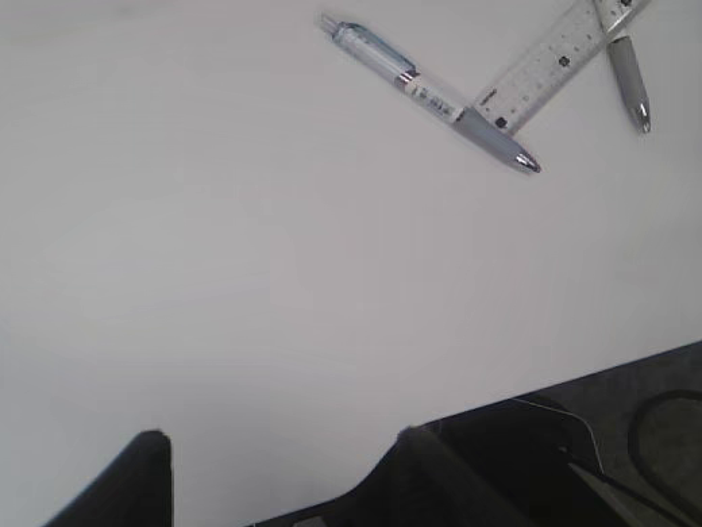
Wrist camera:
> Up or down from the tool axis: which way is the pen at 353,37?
up
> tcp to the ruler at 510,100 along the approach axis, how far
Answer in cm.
29.7cm
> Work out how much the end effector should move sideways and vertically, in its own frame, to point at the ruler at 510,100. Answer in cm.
right by 13.2cm, up by 4.4cm
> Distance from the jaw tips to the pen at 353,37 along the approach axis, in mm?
295mm
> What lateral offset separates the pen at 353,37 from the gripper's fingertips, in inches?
right by 1.6in
